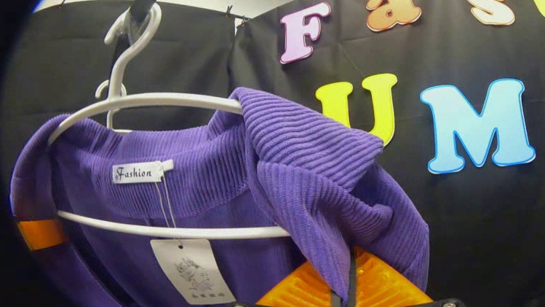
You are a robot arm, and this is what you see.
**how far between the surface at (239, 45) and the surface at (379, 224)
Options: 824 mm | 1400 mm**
1400 mm

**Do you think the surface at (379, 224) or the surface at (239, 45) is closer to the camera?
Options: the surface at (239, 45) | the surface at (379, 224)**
the surface at (379, 224)

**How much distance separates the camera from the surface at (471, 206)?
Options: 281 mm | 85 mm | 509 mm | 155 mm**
509 mm

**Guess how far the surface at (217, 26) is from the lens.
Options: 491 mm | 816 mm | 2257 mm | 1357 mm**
1357 mm

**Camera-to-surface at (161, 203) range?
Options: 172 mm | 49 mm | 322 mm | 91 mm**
172 mm

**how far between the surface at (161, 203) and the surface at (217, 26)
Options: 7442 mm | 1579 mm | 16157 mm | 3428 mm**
1579 mm

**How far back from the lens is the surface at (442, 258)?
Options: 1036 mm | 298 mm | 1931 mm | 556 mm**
556 mm

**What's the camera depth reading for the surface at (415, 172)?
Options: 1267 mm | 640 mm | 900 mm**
640 mm

